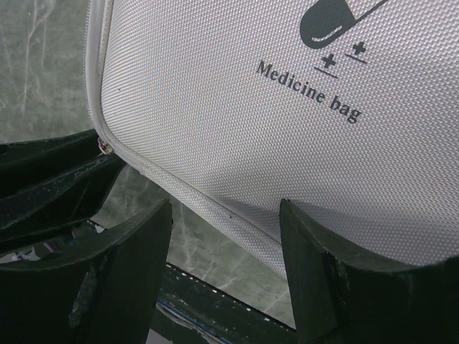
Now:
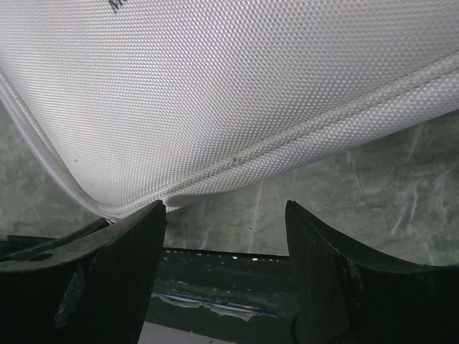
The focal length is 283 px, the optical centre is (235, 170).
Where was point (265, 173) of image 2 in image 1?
moved
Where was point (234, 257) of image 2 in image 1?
[248, 309]
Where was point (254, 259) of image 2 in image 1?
[266, 319]
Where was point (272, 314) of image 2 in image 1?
out of view
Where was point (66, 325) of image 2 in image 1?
on the gripper
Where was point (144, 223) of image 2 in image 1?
on the gripper
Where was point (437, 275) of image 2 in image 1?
on the gripper
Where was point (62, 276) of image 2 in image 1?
on the gripper
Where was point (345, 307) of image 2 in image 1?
on the gripper
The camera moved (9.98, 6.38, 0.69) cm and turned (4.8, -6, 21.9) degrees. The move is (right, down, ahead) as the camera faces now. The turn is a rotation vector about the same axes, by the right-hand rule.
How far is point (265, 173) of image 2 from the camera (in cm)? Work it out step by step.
In image 1: it moved, so can't triangulate
Depth ~ 12.9 cm
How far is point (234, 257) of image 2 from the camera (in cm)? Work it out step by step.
In image 1: (248, 309)
Lens distortion: small
Without the rotation = (248, 309) rotated by (-4.8, 6, -21.9) degrees = (338, 321)
Disparity in x = 338 - 234 = 104 px
Pixels from centre = 338 - 235 = 103 px
Depth = (focal length * move right - pixels from centre * move ahead) / disparity = (283 * 9.98 - 103 * 0.69) / 104 = (2824.34 - 71.07) / 104 = 2753.27 / 104 = 26.5 cm
